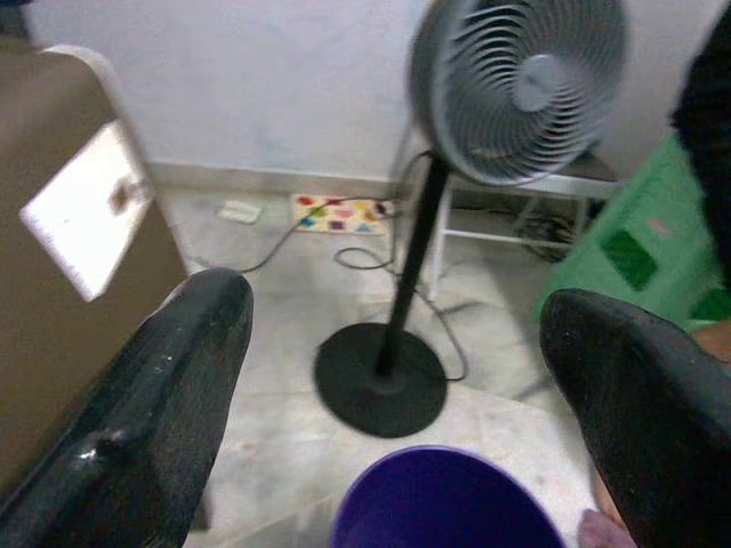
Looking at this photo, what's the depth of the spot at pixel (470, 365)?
about 1057 millimeters
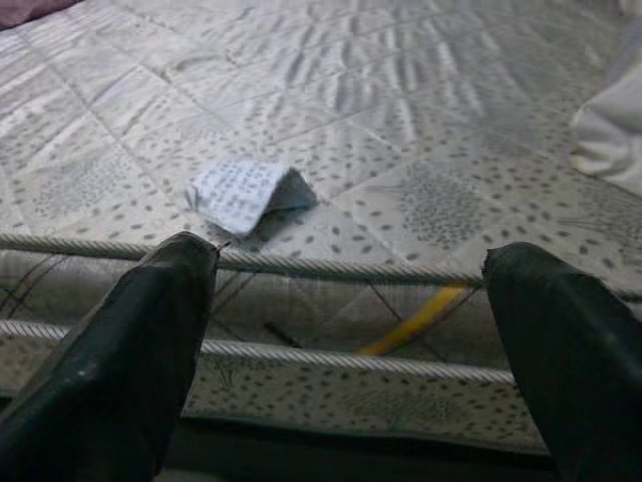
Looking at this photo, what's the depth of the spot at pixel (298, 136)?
about 396 millimeters
